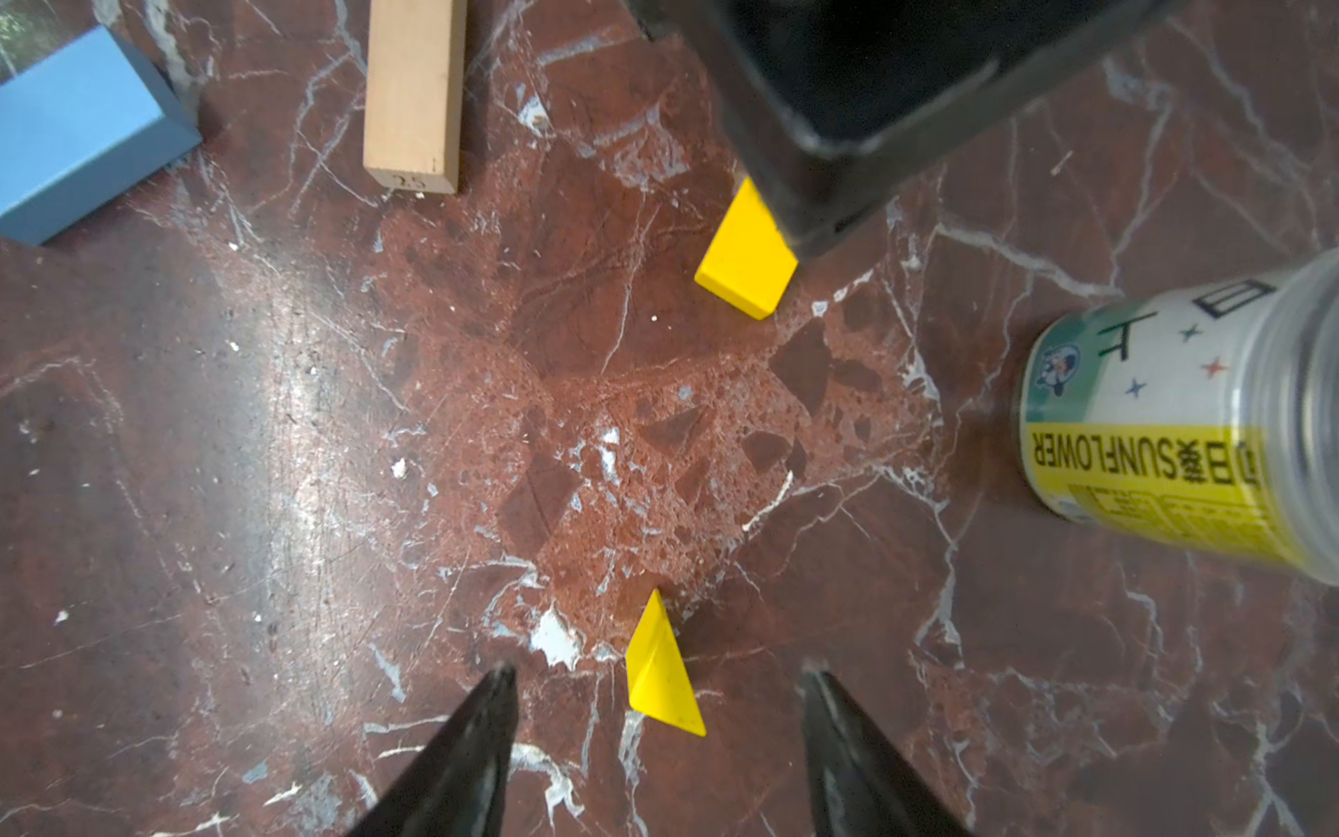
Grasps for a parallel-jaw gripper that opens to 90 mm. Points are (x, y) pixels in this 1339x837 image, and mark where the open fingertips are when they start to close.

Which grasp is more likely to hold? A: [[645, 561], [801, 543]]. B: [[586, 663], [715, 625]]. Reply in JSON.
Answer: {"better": "B", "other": "slips"}

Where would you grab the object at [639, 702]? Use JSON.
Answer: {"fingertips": [[598, 678], [707, 631]]}

